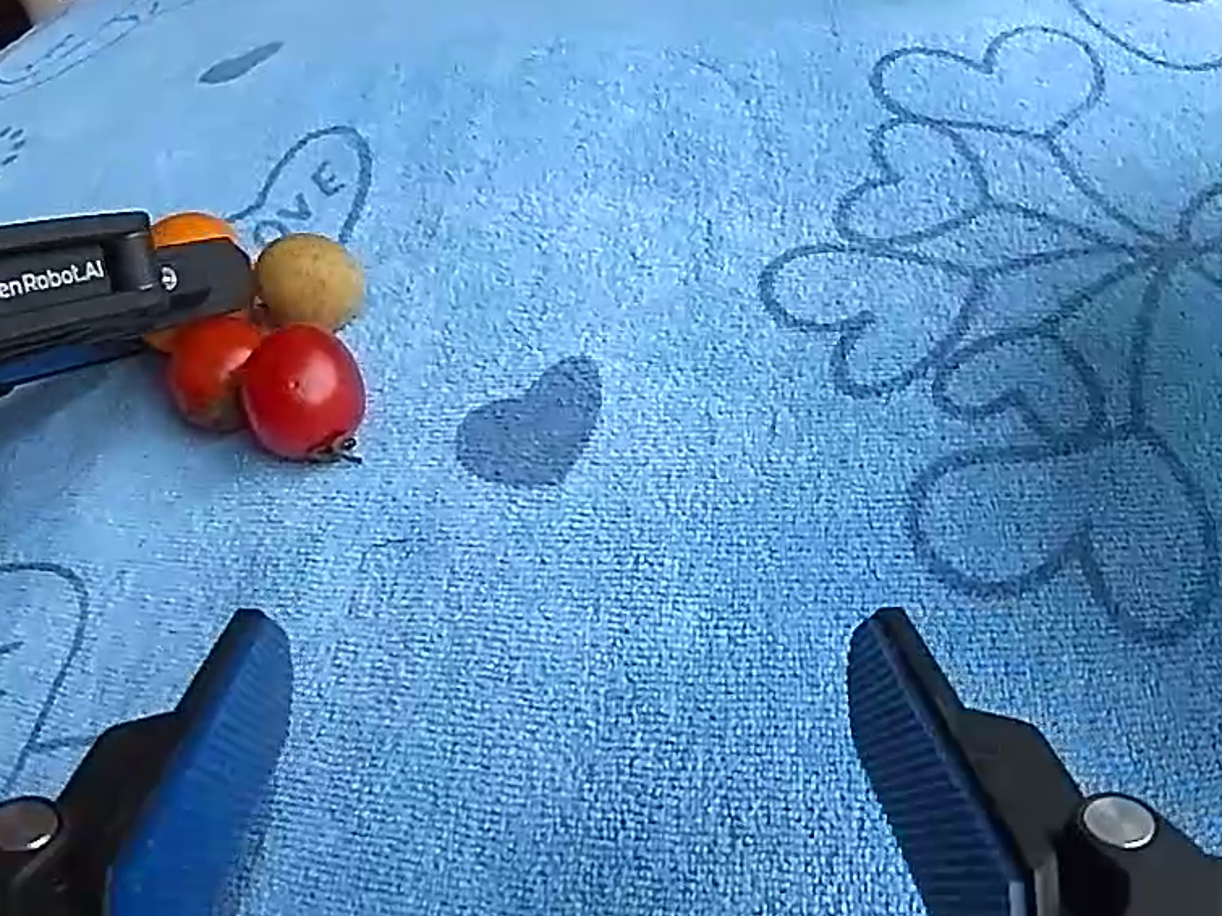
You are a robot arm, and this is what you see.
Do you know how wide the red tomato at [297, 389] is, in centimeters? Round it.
approximately 3 cm

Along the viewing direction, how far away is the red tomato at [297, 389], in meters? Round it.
approximately 0.21 m

